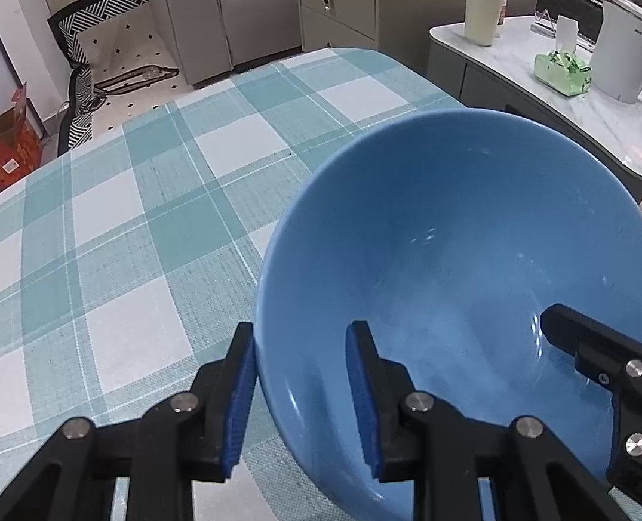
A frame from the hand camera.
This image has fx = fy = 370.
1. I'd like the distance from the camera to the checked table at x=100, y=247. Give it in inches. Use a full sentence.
From the viewpoint of this photo, the checked table at x=100, y=247 is 11.2 in away.
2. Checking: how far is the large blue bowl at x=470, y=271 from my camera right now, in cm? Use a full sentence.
Measured from the camera, the large blue bowl at x=470, y=271 is 18.0 cm away.
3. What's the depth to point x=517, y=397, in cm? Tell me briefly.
Point x=517, y=397 sits 15.8 cm from the camera.
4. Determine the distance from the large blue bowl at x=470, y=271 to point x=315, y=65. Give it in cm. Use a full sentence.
The segment joining the large blue bowl at x=470, y=271 and point x=315, y=65 has a length of 37.3 cm.
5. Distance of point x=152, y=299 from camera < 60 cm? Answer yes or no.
Yes.
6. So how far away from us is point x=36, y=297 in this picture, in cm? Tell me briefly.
Along the camera's viewing axis, point x=36, y=297 is 25.7 cm out.
